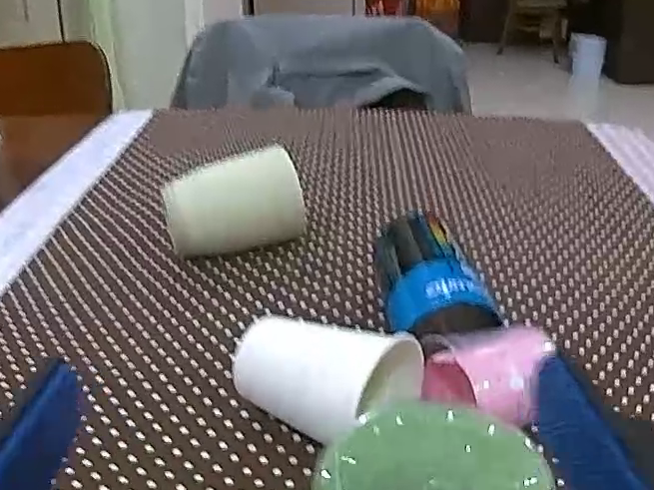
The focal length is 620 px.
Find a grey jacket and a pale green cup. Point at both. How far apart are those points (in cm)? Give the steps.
Grey jacket: pixel (321, 61), depth ≈ 104.9 cm
Pale green cup: pixel (236, 201), depth ≈ 47.7 cm
Difference in the image plane ≈ 24.9 cm
Depth difference = 104.9 - 47.7 = 57.2 cm
Straight-line distance = sqrt(difference in the image plane^2 + depth difference^2) = sqrt(24.9^2 + 57.2^2) = 62.4 cm
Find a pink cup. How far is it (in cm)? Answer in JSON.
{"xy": [490, 370], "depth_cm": 29.2}
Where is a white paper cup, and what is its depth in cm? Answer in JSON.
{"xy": [326, 375], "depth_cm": 29.1}
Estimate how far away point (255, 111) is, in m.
0.843
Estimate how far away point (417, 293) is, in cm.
35.5
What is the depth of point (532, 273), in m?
0.469
